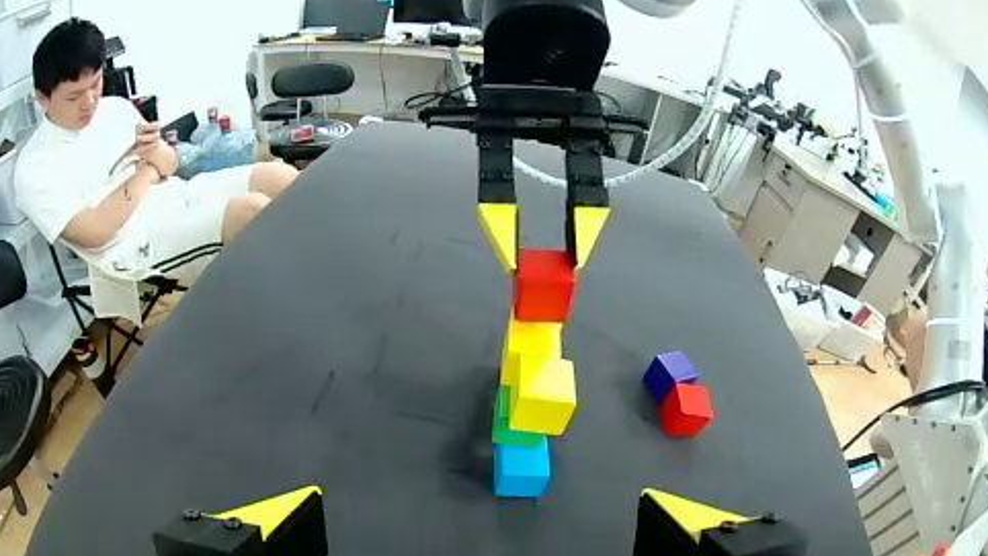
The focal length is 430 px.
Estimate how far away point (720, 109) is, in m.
2.098
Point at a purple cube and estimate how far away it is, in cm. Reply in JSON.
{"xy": [671, 368], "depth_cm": 32.9}
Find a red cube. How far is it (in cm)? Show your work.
Location: (544, 278)
Endpoints: (545, 251), (545, 321)
Apparent span = 321 − 251 = 70 px
Physical span ≈ 3.9 cm
Depth = focal length × physical span / apparent span = 430 × 3.9 / 70 = 24.0 cm
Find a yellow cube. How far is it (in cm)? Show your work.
Location: (544, 401)
Endpoints: (540, 431), (546, 360)
Apparent span = √((546 − 540)² + (431 − 360)²) = 71 px
Physical span ≈ 3.9 cm
Depth = focal length × physical span / apparent span = 430 × 3.9 / 71 = 23.6 cm
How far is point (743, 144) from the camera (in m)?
2.028
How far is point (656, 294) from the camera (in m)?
0.456
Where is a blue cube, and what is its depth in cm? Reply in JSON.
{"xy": [521, 477], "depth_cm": 24.9}
